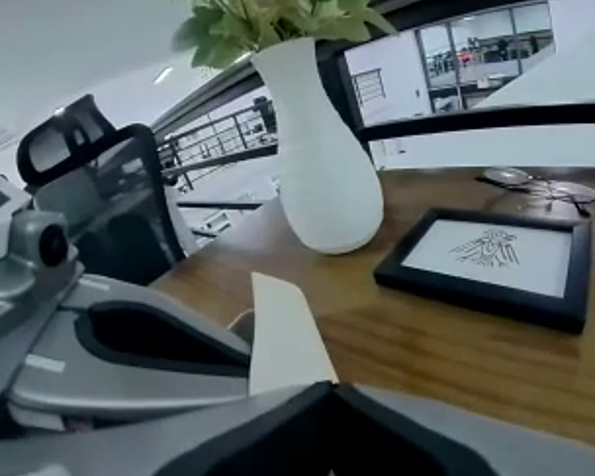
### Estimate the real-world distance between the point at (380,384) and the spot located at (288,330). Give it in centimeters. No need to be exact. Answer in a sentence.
Going straight from the point at (380,384) to the spot located at (288,330) covers 6 cm.

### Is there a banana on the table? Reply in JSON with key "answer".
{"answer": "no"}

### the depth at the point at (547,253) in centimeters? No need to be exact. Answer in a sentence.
The point at (547,253) appears at a camera distance of 17 cm.

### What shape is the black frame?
A flat rectangle

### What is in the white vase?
Green leaves are in the white vase.

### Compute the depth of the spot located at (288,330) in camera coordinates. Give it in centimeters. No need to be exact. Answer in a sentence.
As far as I can tell, the spot located at (288,330) is 15 cm from the camera.

